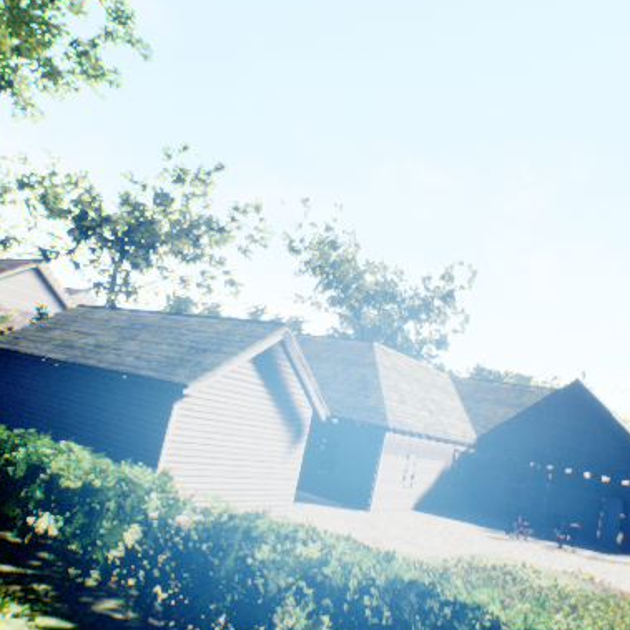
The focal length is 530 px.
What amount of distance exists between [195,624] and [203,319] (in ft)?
38.7

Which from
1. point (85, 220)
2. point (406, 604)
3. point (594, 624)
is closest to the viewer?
point (406, 604)

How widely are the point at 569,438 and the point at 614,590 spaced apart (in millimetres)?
12324

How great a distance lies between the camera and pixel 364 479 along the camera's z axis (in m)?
21.1

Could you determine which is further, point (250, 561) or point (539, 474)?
point (539, 474)

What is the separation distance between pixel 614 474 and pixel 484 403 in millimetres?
9451

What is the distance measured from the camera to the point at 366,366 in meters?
26.4

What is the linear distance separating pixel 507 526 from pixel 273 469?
13518 millimetres

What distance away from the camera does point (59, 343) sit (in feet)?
61.9

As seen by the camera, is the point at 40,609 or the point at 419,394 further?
the point at 419,394

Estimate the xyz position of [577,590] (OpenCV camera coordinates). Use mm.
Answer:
(7252, 7673, 13246)

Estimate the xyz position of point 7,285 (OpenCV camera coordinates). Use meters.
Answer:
(-28.51, -2.40, 56.12)

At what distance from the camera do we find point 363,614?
5464mm

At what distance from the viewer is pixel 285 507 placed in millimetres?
16892

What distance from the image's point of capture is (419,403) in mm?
26249

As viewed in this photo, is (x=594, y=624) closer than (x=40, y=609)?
No

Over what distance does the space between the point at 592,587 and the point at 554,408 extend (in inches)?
532

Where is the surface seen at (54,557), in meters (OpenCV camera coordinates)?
(-4.44, 4.27, 9.75)

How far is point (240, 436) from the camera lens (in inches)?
606

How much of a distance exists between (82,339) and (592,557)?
66.5 feet

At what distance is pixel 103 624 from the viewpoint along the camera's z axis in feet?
24.1

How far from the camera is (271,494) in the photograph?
16.4 metres

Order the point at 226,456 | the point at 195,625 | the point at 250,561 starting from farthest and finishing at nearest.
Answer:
the point at 226,456
the point at 195,625
the point at 250,561
